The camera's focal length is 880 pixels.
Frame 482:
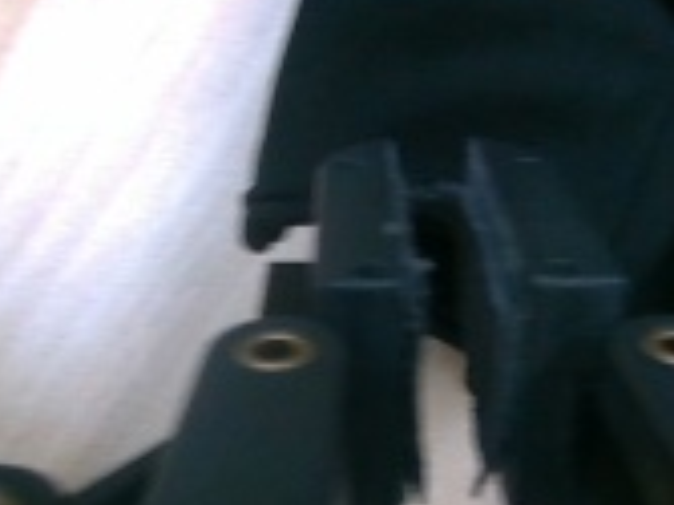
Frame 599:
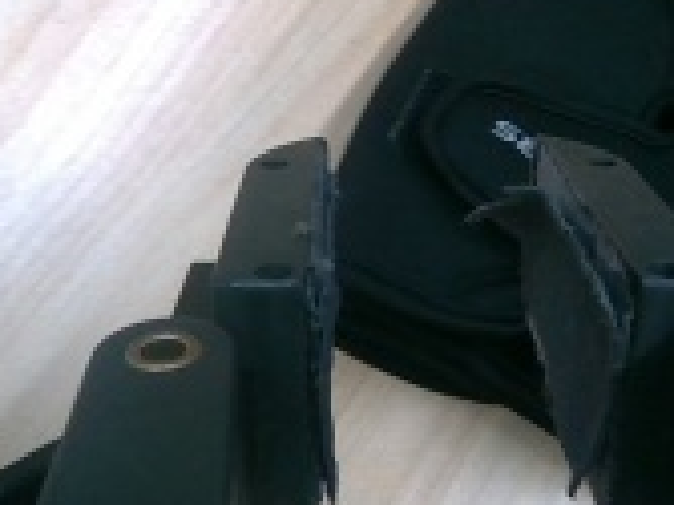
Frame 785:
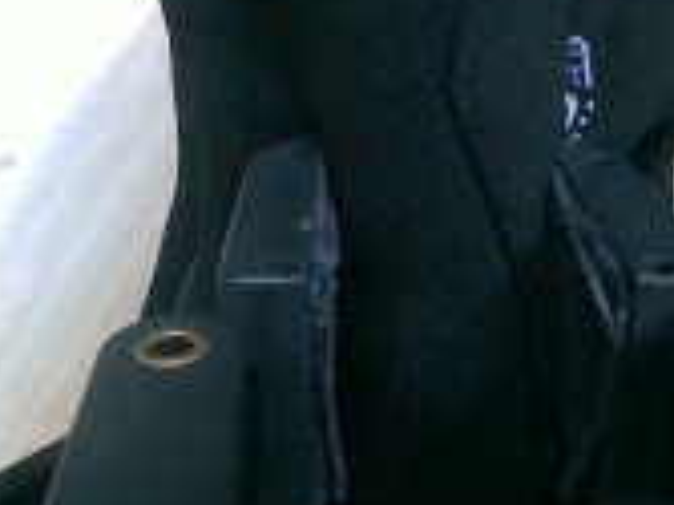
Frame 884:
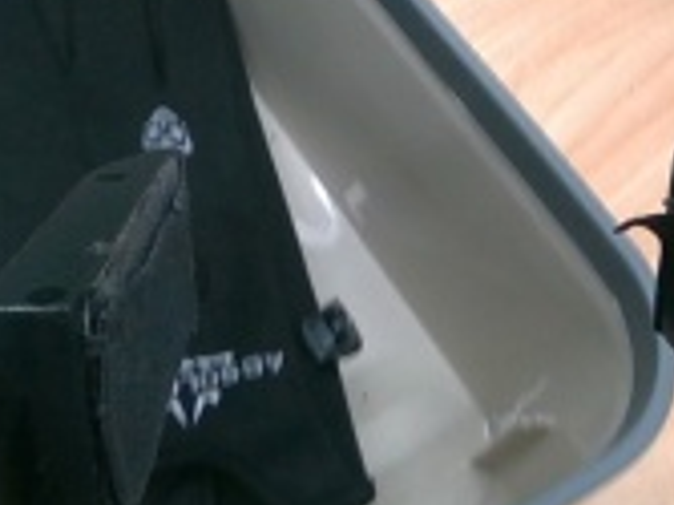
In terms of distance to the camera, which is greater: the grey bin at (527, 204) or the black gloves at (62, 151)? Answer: The black gloves
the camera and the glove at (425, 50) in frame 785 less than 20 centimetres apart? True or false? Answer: True
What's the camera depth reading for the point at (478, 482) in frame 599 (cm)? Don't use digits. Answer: Nineteen centimetres
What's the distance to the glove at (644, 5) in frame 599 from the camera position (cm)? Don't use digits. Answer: Twenty-two centimetres
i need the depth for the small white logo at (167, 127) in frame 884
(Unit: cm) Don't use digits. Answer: Twenty-eight centimetres
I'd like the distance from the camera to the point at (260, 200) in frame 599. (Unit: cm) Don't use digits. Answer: Ten centimetres
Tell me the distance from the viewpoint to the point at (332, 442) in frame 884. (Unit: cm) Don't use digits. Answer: Twenty-five centimetres
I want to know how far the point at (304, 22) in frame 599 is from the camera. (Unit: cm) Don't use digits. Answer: Twenty-three centimetres
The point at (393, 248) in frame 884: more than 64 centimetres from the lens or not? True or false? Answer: False
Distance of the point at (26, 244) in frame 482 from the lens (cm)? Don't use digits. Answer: Eighteen centimetres
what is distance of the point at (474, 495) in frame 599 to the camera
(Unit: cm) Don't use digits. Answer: Nineteen centimetres
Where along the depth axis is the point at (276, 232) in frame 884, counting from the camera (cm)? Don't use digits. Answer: Twenty-seven centimetres
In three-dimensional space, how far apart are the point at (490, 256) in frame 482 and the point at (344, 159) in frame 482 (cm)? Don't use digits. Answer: Three centimetres
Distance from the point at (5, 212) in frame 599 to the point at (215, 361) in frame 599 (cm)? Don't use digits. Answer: Fourteen centimetres
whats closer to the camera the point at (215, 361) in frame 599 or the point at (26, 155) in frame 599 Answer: The point at (215, 361) in frame 599
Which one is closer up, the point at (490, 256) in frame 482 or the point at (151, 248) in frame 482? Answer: The point at (490, 256) in frame 482
